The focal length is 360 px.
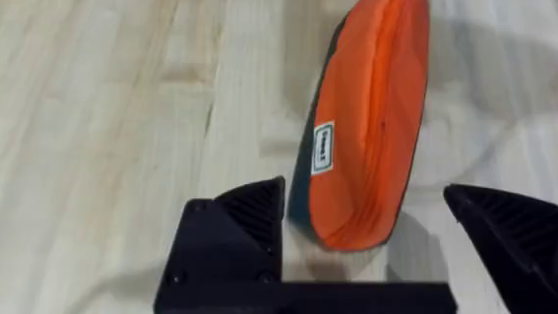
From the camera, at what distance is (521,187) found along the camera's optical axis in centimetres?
29.4

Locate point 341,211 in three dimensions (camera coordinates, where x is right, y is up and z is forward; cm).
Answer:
(3.8, -3.3, 21.7)

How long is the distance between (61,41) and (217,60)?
0.134 metres

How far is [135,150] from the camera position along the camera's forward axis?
0.285 meters

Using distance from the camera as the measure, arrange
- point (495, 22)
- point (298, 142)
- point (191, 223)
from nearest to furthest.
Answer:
point (191, 223)
point (298, 142)
point (495, 22)

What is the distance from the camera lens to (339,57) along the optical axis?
0.227m

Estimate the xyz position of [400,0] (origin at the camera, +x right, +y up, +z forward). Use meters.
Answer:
(0.082, 0.106, 0.242)

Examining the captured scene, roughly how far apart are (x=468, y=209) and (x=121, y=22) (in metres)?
0.313

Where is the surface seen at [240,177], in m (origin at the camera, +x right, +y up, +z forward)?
(-0.030, -0.016, 0.283)

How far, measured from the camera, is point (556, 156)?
30.6cm

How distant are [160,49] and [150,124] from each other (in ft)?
0.235

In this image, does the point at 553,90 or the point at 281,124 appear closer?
the point at 281,124

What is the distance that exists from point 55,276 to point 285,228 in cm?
16.5

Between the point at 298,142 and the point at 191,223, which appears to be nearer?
the point at 191,223

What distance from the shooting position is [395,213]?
0.702 feet

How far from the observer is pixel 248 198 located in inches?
6.33

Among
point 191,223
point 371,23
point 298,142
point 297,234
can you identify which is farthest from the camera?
point 298,142

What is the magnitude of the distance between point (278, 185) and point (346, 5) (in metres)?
0.249

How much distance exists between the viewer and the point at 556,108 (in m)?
0.324

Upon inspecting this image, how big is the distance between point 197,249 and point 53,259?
0.186 meters

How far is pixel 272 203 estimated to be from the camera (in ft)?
0.524

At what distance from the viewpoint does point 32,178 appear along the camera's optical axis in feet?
0.899

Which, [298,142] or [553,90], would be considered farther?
[553,90]
